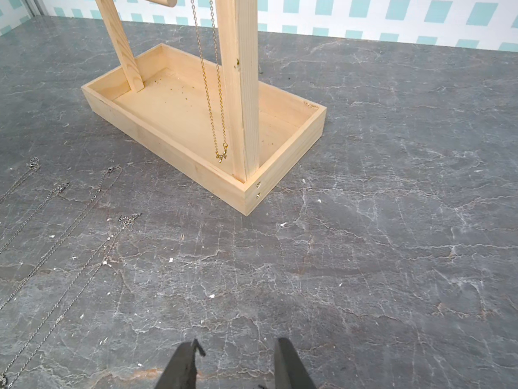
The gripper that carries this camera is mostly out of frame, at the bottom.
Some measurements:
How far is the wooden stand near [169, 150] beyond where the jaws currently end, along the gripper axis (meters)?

Around 0.262 metres

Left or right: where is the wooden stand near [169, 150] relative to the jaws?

Left

